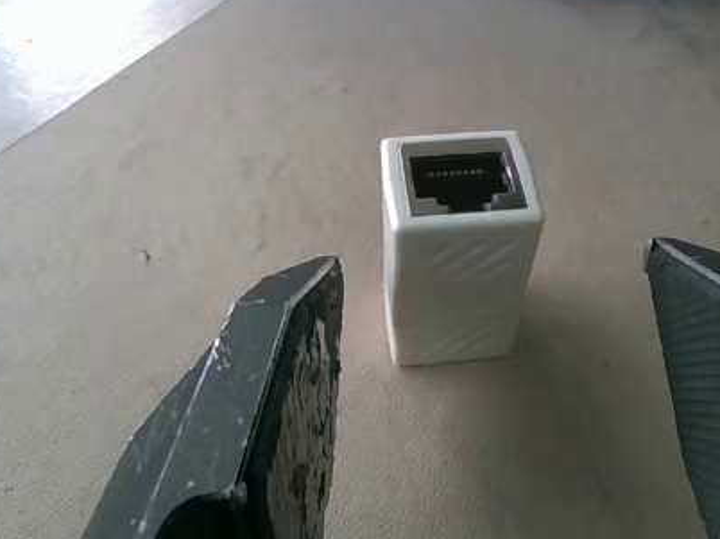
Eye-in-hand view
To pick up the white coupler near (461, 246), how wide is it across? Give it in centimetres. Approximately 2.1 cm.
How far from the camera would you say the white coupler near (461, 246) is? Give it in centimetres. Looks like 9.5 cm.
